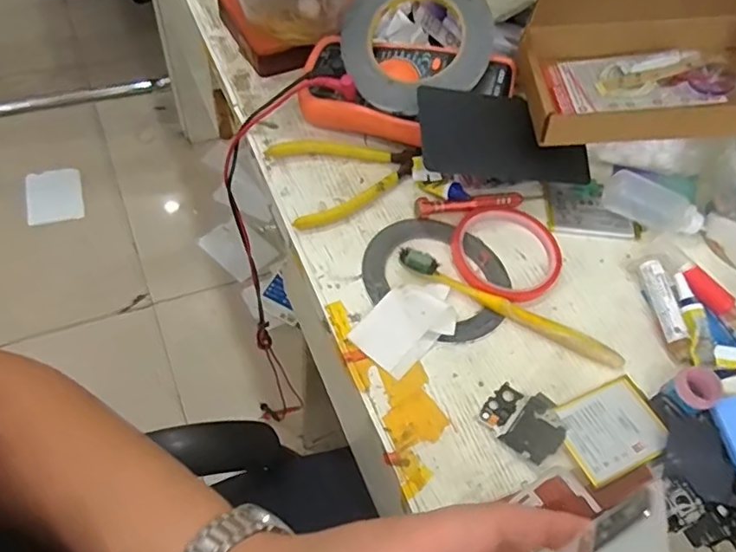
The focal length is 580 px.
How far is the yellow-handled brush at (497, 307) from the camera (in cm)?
44.3
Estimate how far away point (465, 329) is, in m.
0.462
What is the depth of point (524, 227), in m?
0.468
